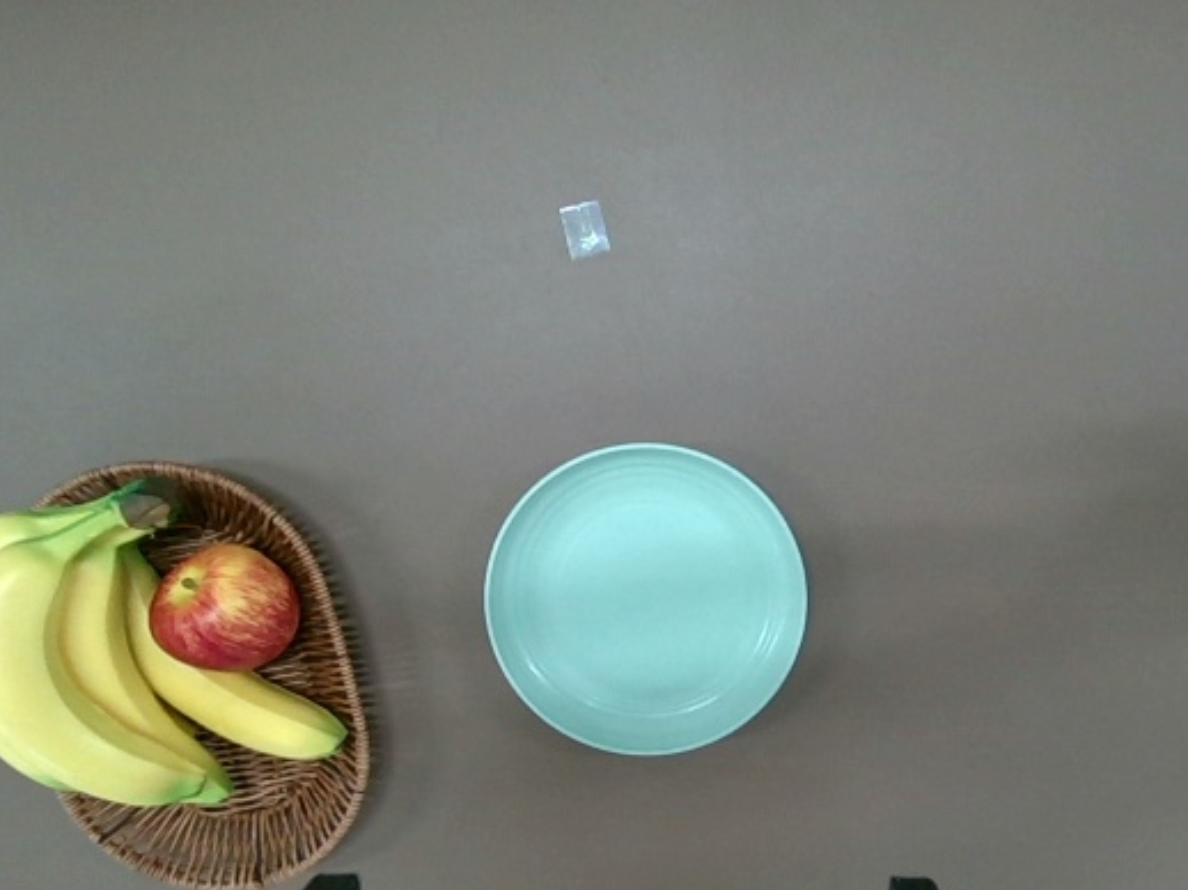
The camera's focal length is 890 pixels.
- What's the minimum gripper opening that fits around the pale mint-green plate located at [643, 595]?
1. 952 mm 2. 434 mm 3. 198 mm
- 3
- From the camera, how far is the red-yellow apple located at [225, 609]?
1. 148 mm 2. 271 mm 3. 908 mm 4. 496 mm
- 4
